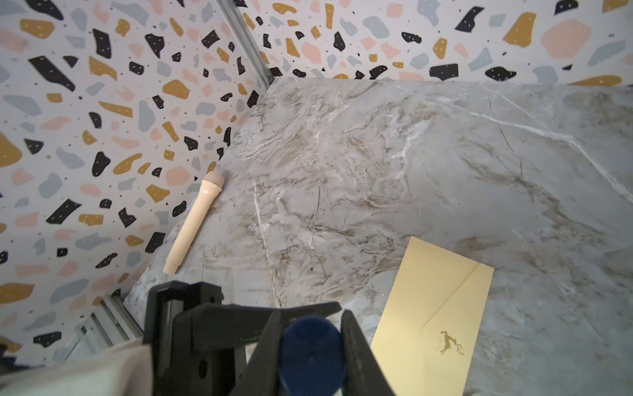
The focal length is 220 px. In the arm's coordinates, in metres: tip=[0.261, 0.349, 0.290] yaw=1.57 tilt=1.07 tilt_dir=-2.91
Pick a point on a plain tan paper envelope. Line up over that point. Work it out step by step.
Plain tan paper envelope: pixel (423, 344)
Where the gripper would land: (384, 337)
Gap right in the image ≈ 0.048 m
Gap up in the image ≈ -0.008 m
Image right, in the arm's axes = (cos(yaw), sin(yaw)) = (cos(1.57), sin(1.57)) = (0.001, 1.000)
Image up, in the arm's axes = (-sin(yaw), cos(yaw)) = (-1.000, 0.001)
Move = gap right × image right + gap up × image up = 0.048 × (0.001, 1.000) + (-0.008) × (-1.000, 0.001) = (0.008, 0.048) m
Target = tip + move = (0.261, 0.349) + (0.008, 0.048) = (0.269, 0.397) m
Distance to move = √(0.008² + 0.048²) = 0.049 m
Lined up before the move (within 0.02 m)? 0.049 ≥ 0.02, so no
